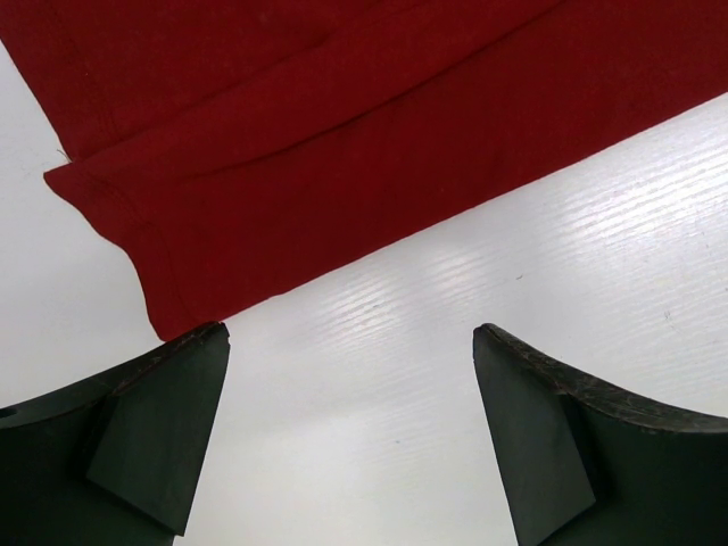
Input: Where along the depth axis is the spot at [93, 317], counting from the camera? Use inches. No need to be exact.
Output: Estimated at 10 inches.
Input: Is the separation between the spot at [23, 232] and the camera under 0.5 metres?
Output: yes
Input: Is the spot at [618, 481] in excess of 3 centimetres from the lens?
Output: yes
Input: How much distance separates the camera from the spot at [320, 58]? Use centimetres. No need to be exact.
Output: The depth is 21 centimetres.
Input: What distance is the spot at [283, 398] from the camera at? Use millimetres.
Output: It's about 273 millimetres away.
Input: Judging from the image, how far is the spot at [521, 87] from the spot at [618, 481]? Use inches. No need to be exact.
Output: I get 7 inches.
